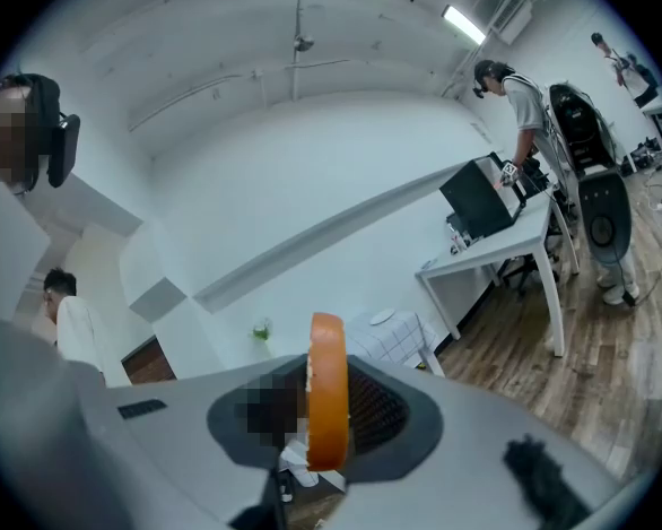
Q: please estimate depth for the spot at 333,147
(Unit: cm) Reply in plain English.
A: The distance between the lens and the spot at 333,147 is 136.4 cm.
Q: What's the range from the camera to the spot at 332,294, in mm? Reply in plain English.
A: The camera sees the spot at 332,294 at a depth of 1234 mm.
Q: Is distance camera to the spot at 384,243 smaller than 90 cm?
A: no
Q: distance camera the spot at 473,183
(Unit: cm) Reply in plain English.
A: The distance between the lens and the spot at 473,183 is 82.5 cm.
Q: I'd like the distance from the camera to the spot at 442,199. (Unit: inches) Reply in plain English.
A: The depth of the spot at 442,199 is 63.9 in.
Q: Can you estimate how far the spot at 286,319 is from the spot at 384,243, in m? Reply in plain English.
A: From the spot at 384,243 to the spot at 286,319 it is 0.980 m.
